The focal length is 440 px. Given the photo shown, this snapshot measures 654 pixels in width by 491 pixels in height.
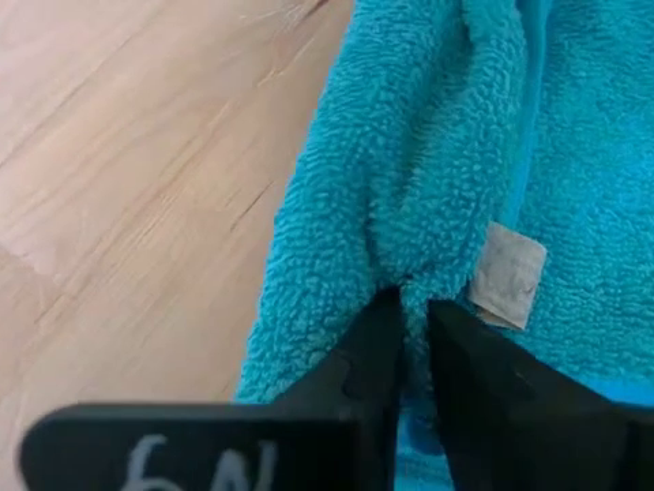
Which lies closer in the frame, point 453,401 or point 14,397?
point 453,401

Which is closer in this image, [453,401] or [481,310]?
[453,401]

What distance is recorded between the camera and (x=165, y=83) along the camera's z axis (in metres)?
0.13

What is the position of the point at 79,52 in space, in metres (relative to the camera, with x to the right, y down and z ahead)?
(-0.073, -0.057, 0.136)

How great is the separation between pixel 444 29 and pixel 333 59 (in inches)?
1.31

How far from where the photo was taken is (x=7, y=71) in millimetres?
134

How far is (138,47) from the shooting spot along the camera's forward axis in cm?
13.5

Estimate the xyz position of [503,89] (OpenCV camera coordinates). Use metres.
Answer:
(0.047, -0.042, 0.115)

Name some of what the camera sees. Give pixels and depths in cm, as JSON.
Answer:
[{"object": "cloth", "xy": [405, 266], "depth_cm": 10.3}, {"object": "white label", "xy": [508, 277], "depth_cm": 11.1}]

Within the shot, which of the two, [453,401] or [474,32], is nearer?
[453,401]

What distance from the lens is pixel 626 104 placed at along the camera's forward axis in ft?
0.41

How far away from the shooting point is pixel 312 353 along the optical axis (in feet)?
0.32

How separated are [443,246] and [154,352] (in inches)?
2.95

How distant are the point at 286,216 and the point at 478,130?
5.4 cm

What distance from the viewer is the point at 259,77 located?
13.1cm

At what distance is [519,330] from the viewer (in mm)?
111

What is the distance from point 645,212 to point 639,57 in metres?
0.05

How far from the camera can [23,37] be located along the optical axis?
5.41 inches
